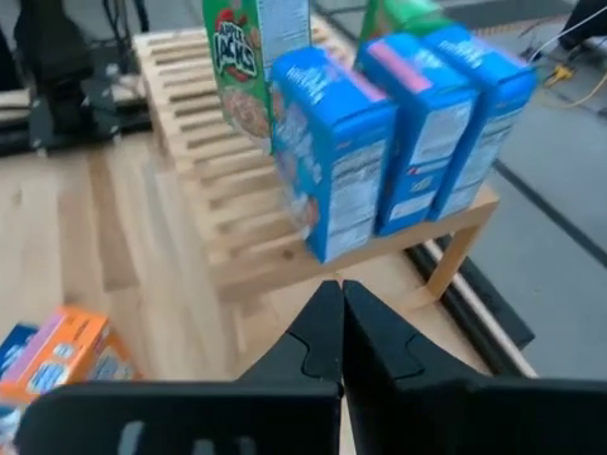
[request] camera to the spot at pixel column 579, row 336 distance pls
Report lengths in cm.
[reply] 142.5cm
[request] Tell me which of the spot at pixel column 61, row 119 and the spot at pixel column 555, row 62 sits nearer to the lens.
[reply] the spot at pixel column 61, row 119
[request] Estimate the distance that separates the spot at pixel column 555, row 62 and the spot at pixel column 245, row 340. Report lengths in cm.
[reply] 328.4cm
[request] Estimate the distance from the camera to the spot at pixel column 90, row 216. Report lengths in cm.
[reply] 53.0cm
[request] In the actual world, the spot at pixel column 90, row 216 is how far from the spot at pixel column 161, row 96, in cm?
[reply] 20.7cm
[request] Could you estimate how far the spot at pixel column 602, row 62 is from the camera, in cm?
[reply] 277.5cm
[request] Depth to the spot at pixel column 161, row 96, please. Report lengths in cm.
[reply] 42.7cm
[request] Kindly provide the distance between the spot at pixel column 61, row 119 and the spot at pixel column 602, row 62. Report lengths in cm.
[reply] 338.0cm
